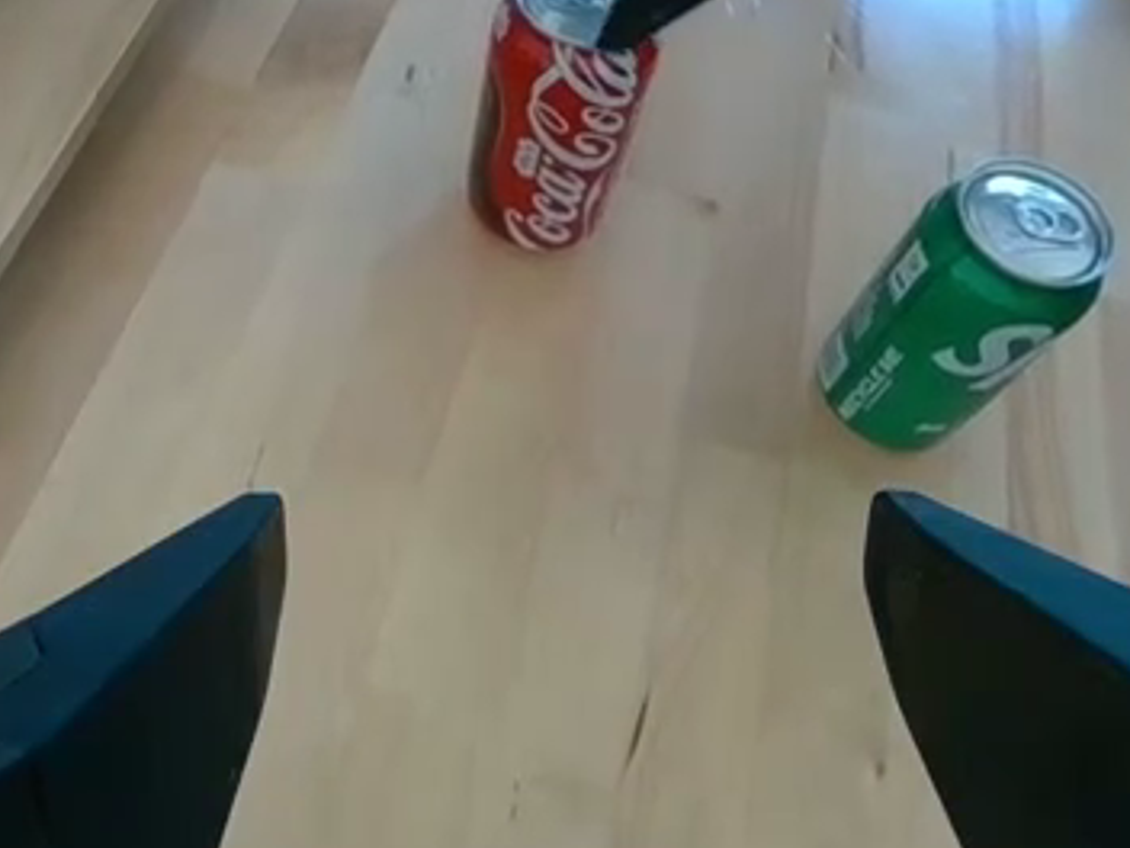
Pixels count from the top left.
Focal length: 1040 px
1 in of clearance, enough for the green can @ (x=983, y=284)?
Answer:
No.
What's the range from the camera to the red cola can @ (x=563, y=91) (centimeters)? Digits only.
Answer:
39.0
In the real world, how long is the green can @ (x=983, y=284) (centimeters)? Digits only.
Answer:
12.6
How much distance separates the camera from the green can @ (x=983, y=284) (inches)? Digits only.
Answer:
13.7
